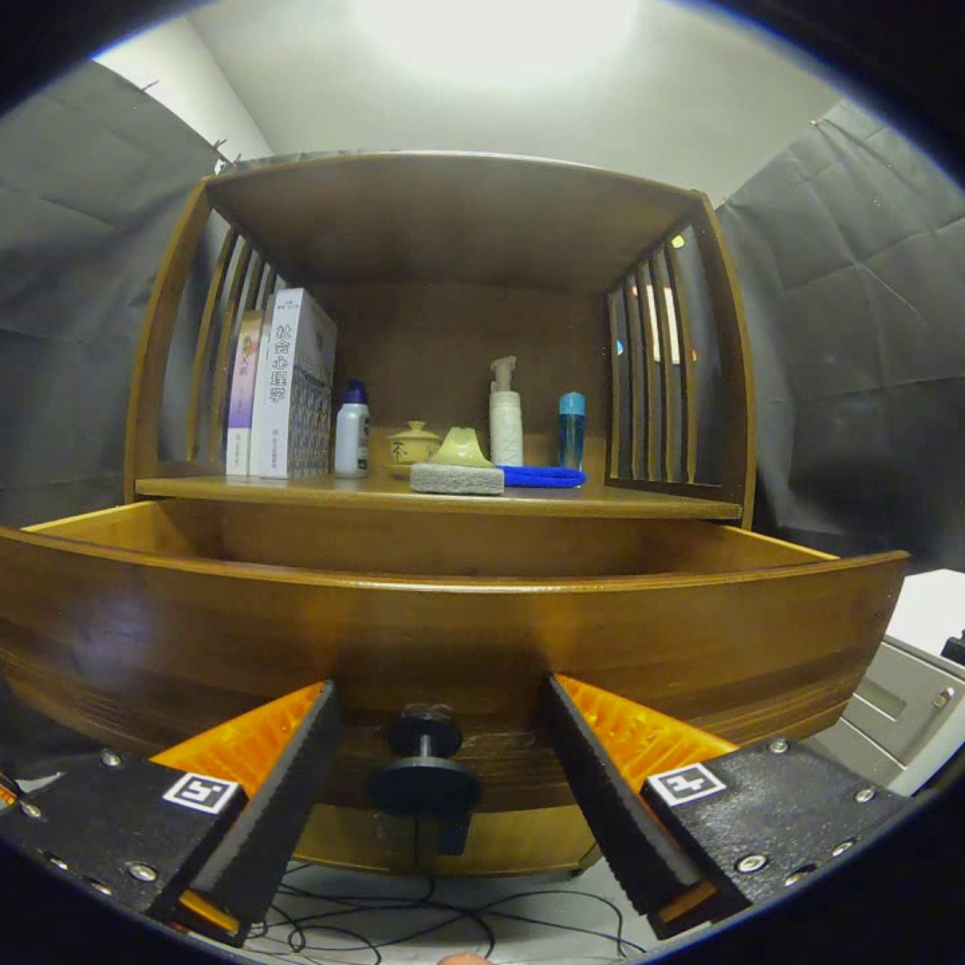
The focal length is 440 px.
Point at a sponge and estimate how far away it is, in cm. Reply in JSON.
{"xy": [460, 480], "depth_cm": 33.5}
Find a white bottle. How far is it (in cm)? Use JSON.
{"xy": [503, 400], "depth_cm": 59.2}
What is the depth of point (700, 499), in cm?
38.0
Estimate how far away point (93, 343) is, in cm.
71.9
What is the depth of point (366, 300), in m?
0.66
